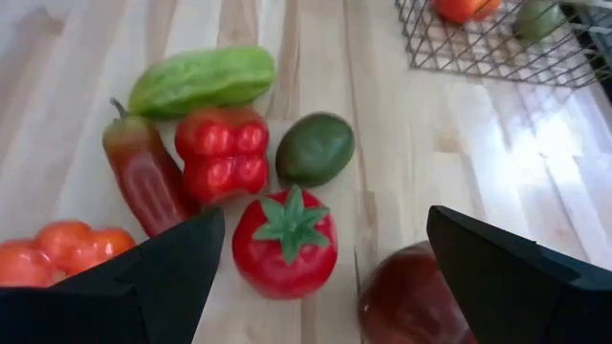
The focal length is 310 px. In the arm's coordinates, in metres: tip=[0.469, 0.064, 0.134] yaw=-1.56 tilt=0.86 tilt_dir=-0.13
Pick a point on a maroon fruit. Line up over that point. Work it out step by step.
Maroon fruit: pixel (411, 296)
Where the gripper would land: (301, 264)
Error right in the image ~ 0.063 m
Error up in the image ~ -0.016 m
Image right, in the arm's axes = (cos(yaw), sin(yaw)) = (cos(-1.56), sin(-1.56)) = (0.011, -1.000)
Image up, in the arm's axes = (-sin(yaw), cos(yaw)) = (1.000, 0.011)
Move = error right * image right + error up * image up = 0.063 * (0.011, -1.000) + (-0.016) * (1.000, 0.011) = (-0.015, -0.063) m
New position = tip + move = (0.469, 0.064) + (-0.015, -0.063) = (0.454, 0.001) m
Length of the move = sqrt((-0.015)**2 + (-0.063)**2) = 0.065 m
Lined up before the move (within 0.02 m)? 0.065 >= 0.02, so no
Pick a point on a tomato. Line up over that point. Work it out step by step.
Tomato: pixel (285, 243)
Where the gripper would land: (301, 264)
Error right in the image ~ -0.010 m
Error up in the image ~ 0.010 m
Image right, in the arm's axes = (cos(yaw), sin(yaw)) = (cos(-1.56), sin(-1.56)) = (0.011, -1.000)
Image up, in the arm's axes = (-sin(yaw), cos(yaw)) = (1.000, 0.011)
Move = error right * image right + error up * image up = -0.010 * (0.011, -1.000) + 0.010 * (1.000, 0.011) = (0.010, 0.010) m
New position = tip + move = (0.469, 0.064) + (0.010, 0.010) = (0.479, 0.074) m
Length of the move = sqrt(0.010**2 + 0.010**2) = 0.014 m
Lined up before the move (within 0.02 m)? 0.014 < 0.02, so yes
